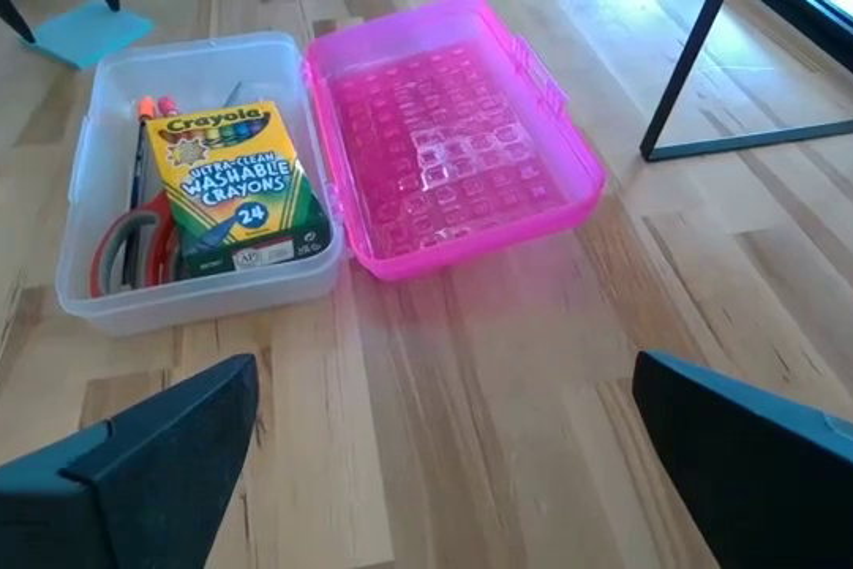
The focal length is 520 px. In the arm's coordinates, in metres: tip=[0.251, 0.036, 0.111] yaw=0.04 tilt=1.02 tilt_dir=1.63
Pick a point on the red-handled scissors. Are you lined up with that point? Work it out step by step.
Red-handled scissors: pixel (161, 261)
Spot straight below the gripper: (437, 522)
Error right in the picture ≈ -0.139 m
Error up in the picture ≈ 0.122 m
Picture right, in the arm's axes = (cos(yaw), sin(yaw)) = (cos(0.04), sin(0.04)) = (0.999, 0.040)
Picture up, in the arm's axes = (-sin(yaw), cos(yaw)) = (-0.040, 0.999)
Move = error right × picture right + error up × picture up = -0.139 × (0.999, 0.040) + 0.122 × (-0.040, 0.999) = (-0.144, 0.116) m
Target = tip + move = (0.251, 0.036) + (-0.144, 0.116) = (0.107, 0.152) m
Length of the move = √((-0.144)² + 0.116²) = 0.185 m
Lined up (within 0.02 m)? 0.185 ≥ 0.02, so no
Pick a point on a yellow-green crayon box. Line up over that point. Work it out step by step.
Yellow-green crayon box: pixel (248, 214)
Spot straight below the gripper: (437, 522)
Error right in the picture ≈ -0.089 m
Error up in the picture ≈ 0.131 m
Picture right, in the arm's axes = (cos(yaw), sin(yaw)) = (cos(0.04), sin(0.04)) = (0.999, 0.040)
Picture up, in the arm's axes = (-sin(yaw), cos(yaw)) = (-0.040, 0.999)
Move = error right × picture right + error up × picture up = -0.089 × (0.999, 0.040) + 0.131 × (-0.040, 0.999) = (-0.094, 0.127) m
Target = tip + move = (0.251, 0.036) + (-0.094, 0.127) = (0.157, 0.163) m
Length of the move = √((-0.094)² + 0.127²) = 0.158 m
Lined up to begin with (within 0.02 m)? 0.158 ≥ 0.02, so no
